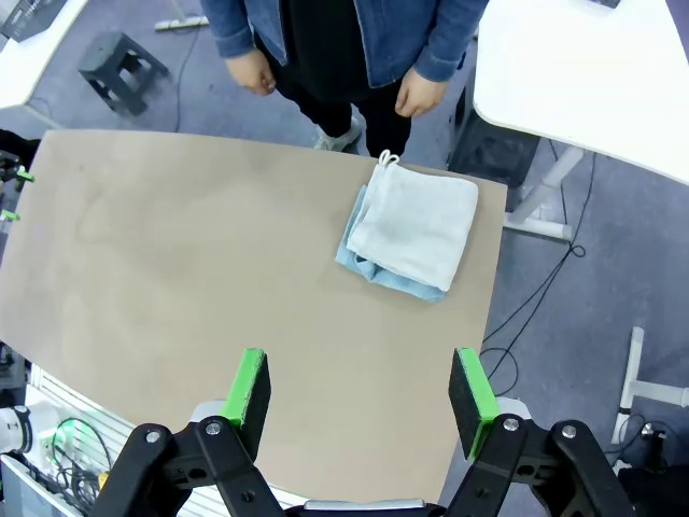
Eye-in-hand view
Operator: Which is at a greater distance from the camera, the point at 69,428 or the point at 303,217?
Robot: the point at 69,428
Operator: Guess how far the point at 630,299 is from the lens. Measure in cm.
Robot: ~137.3 cm
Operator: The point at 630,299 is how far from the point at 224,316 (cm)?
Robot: ~160.7 cm
